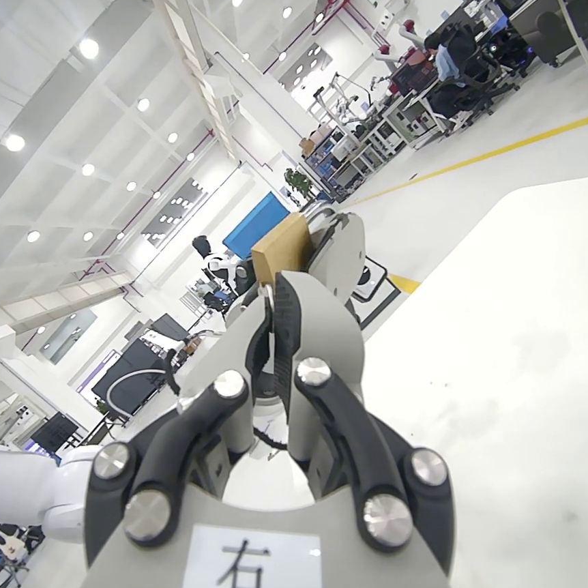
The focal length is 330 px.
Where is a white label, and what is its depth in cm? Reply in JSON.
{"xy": [238, 569], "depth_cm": 5.0}
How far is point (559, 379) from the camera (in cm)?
26.8
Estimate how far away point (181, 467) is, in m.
0.068
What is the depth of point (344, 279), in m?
0.171
